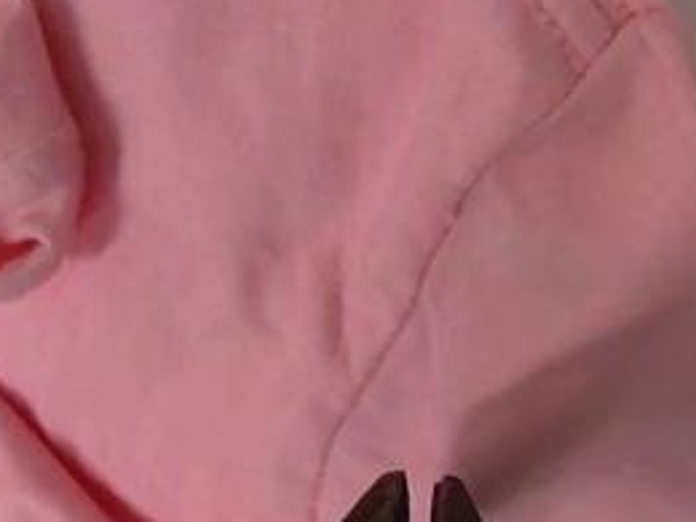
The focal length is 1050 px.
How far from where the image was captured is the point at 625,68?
0.408 feet

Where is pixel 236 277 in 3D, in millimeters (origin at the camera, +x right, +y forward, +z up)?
(-18, 178, -3)

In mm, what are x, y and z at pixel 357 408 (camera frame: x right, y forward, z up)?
(2, 171, -24)

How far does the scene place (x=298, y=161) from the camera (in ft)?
0.528

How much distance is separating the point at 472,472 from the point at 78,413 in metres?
0.096

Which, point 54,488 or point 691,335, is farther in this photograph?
point 54,488

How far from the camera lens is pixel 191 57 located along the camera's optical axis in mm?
164

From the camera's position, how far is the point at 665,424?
14.3 cm

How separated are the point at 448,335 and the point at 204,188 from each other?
0.048 meters

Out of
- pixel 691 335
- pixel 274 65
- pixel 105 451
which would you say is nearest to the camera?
pixel 691 335

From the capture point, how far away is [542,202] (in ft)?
0.447

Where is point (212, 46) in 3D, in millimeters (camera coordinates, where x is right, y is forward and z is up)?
(-19, 161, 31)

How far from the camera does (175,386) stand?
20.0 centimetres

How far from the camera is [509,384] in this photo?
15.1 cm

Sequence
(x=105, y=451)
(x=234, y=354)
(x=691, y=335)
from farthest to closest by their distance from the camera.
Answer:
(x=105, y=451) → (x=234, y=354) → (x=691, y=335)

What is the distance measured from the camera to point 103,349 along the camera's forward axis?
207 millimetres

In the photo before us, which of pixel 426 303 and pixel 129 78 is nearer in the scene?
pixel 426 303

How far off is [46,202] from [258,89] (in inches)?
1.72

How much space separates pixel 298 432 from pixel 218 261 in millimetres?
33

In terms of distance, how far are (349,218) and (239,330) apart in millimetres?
34

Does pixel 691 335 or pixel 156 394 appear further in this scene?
pixel 156 394

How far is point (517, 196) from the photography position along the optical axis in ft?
0.450

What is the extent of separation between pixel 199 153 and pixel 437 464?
62 millimetres
